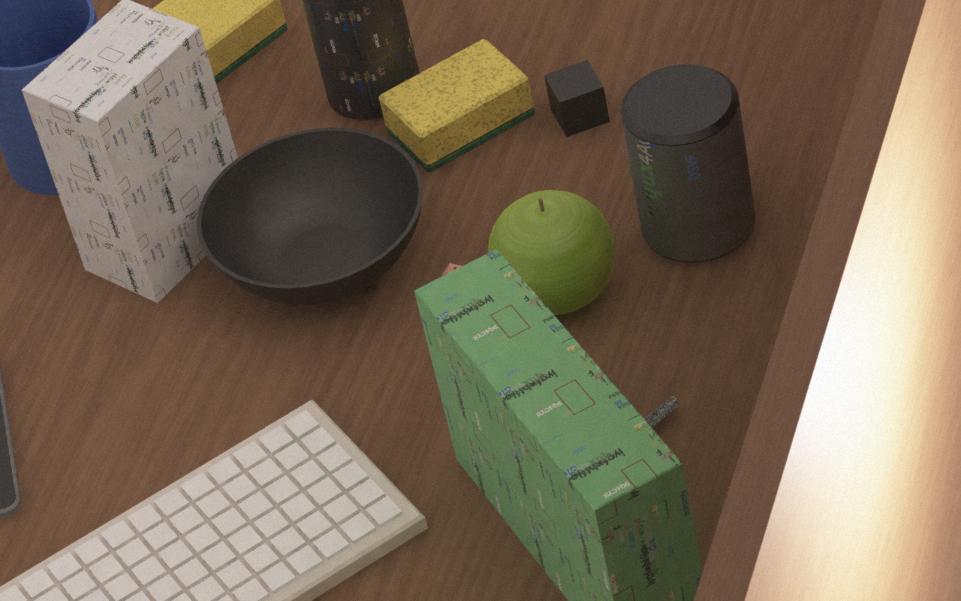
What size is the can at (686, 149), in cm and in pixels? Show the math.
Actual size ~ 12.6 cm
Edge pixels: (673, 65), (705, 260)
Apparent size = sqrt((705 - 673)**2 + (260 - 65)**2) = 198 px
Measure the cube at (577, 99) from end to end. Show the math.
Actual size ~ 4.4 cm
Edge pixels: (566, 67), (588, 129)
Apparent size = sqrt((588 - 566)**2 + (129 - 67)**2) = 66 px
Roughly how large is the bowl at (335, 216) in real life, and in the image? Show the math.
Actual size ~ 14.9 cm
Edge pixels: (197, 216), (419, 216)
Apparent size = 419 - 197 = 222 px
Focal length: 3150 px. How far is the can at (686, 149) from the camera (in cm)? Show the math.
Depth = focal length * actual size / apparent size = 3150 * 12.6 / 198 = 200.5 cm
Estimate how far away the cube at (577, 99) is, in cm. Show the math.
Depth = focal length * actual size / apparent size = 3150 * 4.4 / 66 = 210.0 cm
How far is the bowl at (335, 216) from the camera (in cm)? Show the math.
Depth = focal length * actual size / apparent size = 3150 * 14.9 / 222 = 211.4 cm
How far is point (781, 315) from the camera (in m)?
1.97
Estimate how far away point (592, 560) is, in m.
1.73
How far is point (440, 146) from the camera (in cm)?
210.3
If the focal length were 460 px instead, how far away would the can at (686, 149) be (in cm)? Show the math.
Depth = focal length * actual size / apparent size = 460 * 12.6 / 198 = 29.3 cm
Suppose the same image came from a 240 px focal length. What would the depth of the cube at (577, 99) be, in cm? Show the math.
Depth = focal length * actual size / apparent size = 240 * 4.4 / 66 = 16.0 cm
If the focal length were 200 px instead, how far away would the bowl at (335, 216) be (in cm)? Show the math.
Depth = focal length * actual size / apparent size = 200 * 14.9 / 222 = 13.4 cm
